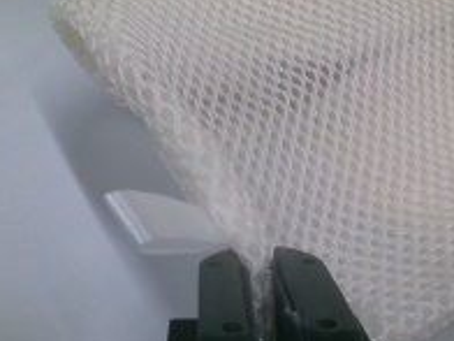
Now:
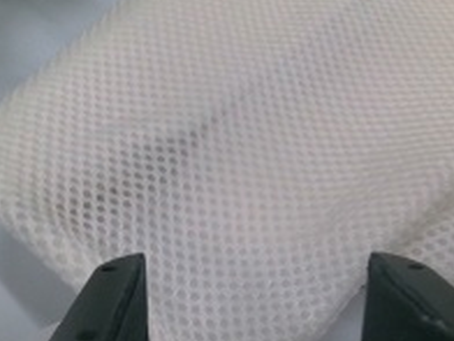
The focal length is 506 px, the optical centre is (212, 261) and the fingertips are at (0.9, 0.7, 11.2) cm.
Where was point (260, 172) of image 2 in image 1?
[401, 133]
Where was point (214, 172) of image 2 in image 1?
[350, 116]
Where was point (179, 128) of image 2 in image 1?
[324, 54]
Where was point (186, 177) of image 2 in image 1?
[318, 110]
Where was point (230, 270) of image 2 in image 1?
[358, 221]
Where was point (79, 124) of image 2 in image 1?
[214, 13]
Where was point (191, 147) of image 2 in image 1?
[332, 79]
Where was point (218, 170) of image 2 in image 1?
[356, 115]
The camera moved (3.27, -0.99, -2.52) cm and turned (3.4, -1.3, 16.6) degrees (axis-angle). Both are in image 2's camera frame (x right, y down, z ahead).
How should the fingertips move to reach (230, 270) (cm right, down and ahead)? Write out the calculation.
Same point in image 1: (358, 221)
Lens distortion: small
Without the rotation = (358, 221) rotated by (-3.4, 1.3, -16.6) degrees = (356, 209)
Disparity in x = 356 - 230 = 126 px
Pixels from centre = 356 - 212 = 144 px
Depth = (focal length · move right - pixels from centre · move ahead) / disparity = (506 · 3.27 - 144 · (-2.52)) / 126 = (1654.62 - (-362.88)) / 126 = 2017.5 / 126 = 16.0 cm
Right of the camera = (x - centre x) · depth / focal length = (230 - 212) · 16.0 / 506 = 0.6 cm
Down from the camera = (y - centre y) · depth / focal length = (270 - 261) · 16.0 / 506 = 0.3 cm
From the fingertips = (right, down, depth) - fingertips = (0.6, 0.3, 16.0) - (0.9, 0.7, 11.2) = (-0.3, -0.4, 4.8) cm
Between the fingers? no
